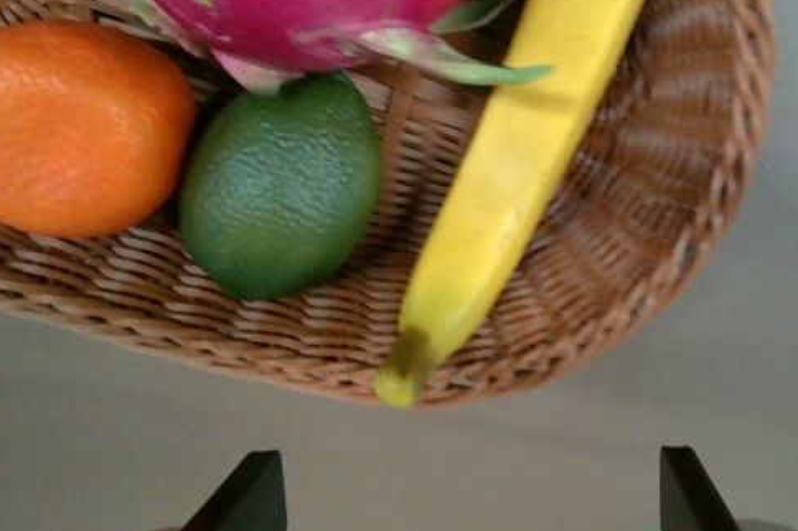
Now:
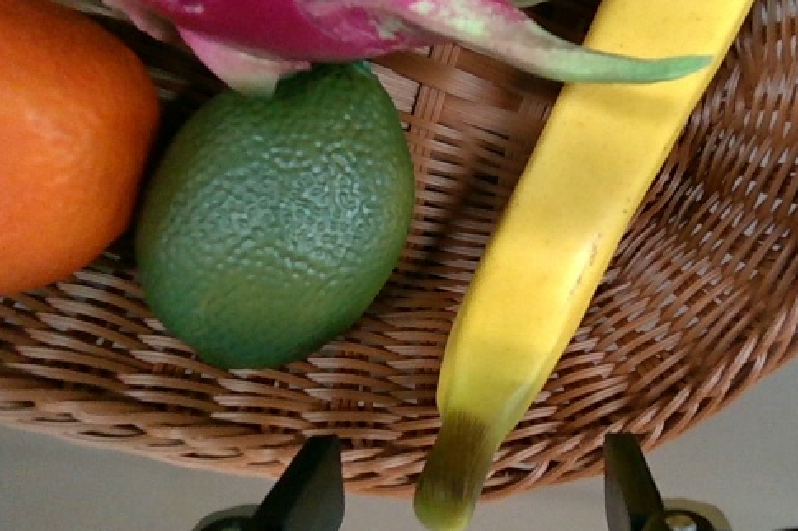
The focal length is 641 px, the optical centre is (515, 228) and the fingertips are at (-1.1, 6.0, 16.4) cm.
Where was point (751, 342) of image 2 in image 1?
[641, 284]
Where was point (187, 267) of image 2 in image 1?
[216, 217]
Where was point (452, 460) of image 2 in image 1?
[403, 355]
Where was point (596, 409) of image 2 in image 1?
[526, 339]
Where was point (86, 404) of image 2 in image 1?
[142, 321]
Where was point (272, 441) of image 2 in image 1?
[277, 354]
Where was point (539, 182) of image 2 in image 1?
[476, 161]
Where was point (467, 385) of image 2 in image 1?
[418, 308]
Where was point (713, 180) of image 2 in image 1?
[624, 163]
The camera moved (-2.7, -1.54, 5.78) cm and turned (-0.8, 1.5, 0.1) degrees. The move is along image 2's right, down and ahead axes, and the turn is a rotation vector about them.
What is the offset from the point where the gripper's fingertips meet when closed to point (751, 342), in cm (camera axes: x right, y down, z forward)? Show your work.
In image 1: (641, 284)
Lens distortion: small
Without the rotation = (641, 284) rotated by (0.8, -1.5, -0.1) degrees = (624, 275)
Disparity in x = 624 - 751 = -127 px
Pixels from centre = 624 - 515 = 109 px
Depth = (focal length · move right - pixels from centre · move ahead) / disparity = (641 · (-2.7) - 109 · 5.78) / (-127) = (-1730.7 - 630.02) / (-127) = -2360.72 / (-127) = 18.6 cm
Right of the camera = (x - centre x) · depth / focal length = (751 - 515) · 18.6 / 641 = 6.8 cm
Down from the camera = (y - centre y) · depth / focal length = (342 - 228) · 18.6 / 641 = 3.3 cm
From the fingertips = (right, down, depth) - fingertips = (6.8, 3.3, 18.6) - (-1.1, 6.0, 16.4) = (7.9, -2.7, 2.2) cm
Between the fingers? no
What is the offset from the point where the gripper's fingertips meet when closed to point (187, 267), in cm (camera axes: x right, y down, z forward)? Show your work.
In image 1: (216, 217)
Lens distortion: small
Without the rotation = (216, 217) rotated by (0.8, -1.5, -0.1) degrees = (195, 208)
Disparity in y = 208 - 267 = -59 px
Pixels from centre = 208 - 228 = -20 px
Depth = (focal length · move down - pixels from centre · move ahead) / disparity = (641 · (-1.54) - (-20) · 5.78) / (-59) = (-987.14 - (-115.6)) / (-59) = -871.54 / (-59) = 14.8 cm
Right of the camera = (x - centre x) · depth / focal length = (187 - 515) · 14.8 / 641 = -7.6 cm
Down from the camera = (y - centre y) · depth / focal length = (267 - 228) · 14.8 / 641 = 0.9 cm
From the fingertips = (right, down, depth) - fingertips = (-7.6, 0.9, 14.8) - (-1.1, 6.0, 16.4) = (-6.5, -5.1, -1.6) cm
Between the fingers? no
